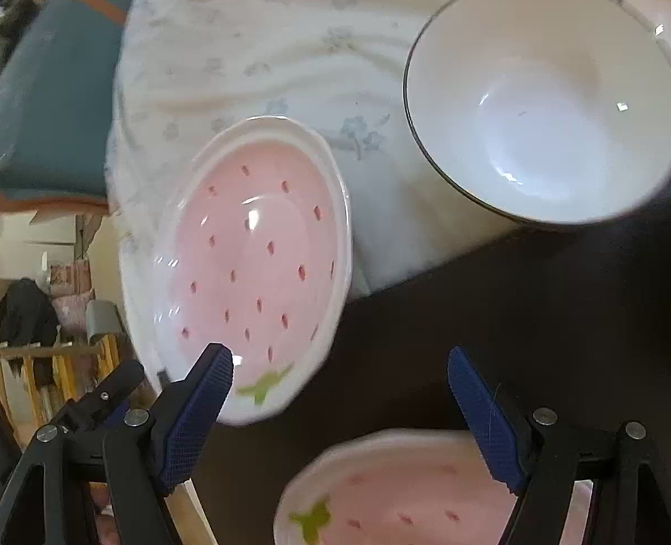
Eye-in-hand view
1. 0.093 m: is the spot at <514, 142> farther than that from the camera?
yes
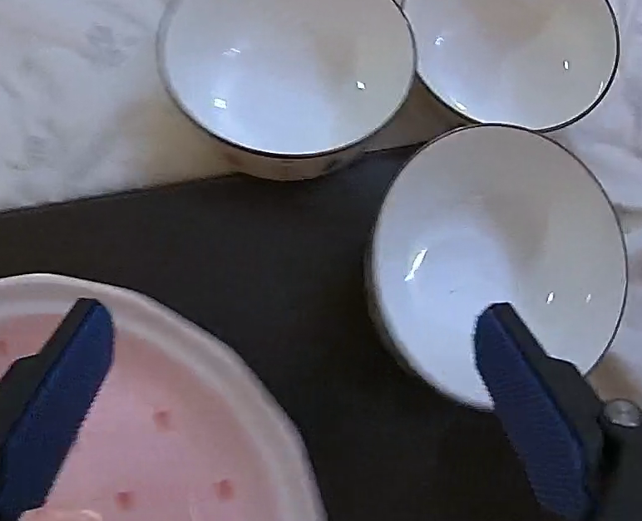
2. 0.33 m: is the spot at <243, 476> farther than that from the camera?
no
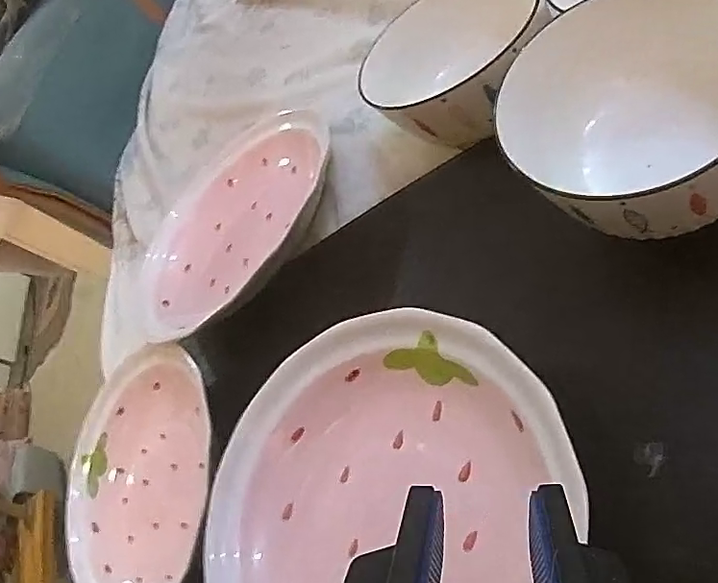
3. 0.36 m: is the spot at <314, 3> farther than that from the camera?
yes
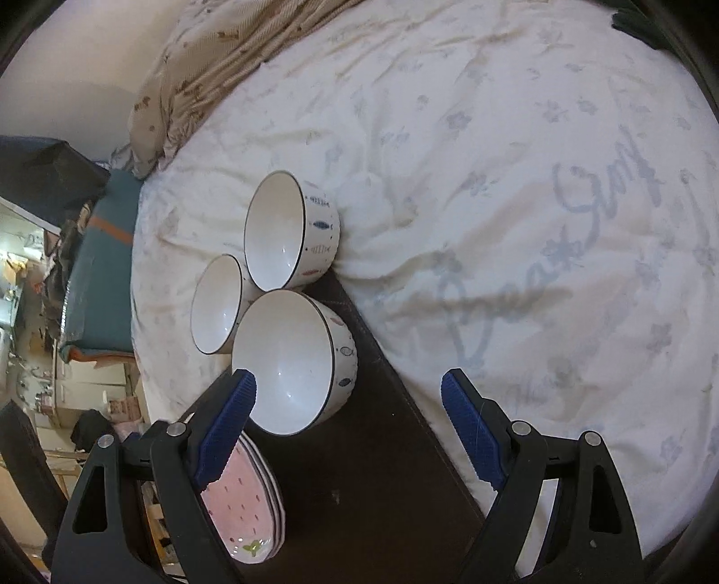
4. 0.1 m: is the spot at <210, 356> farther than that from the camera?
yes
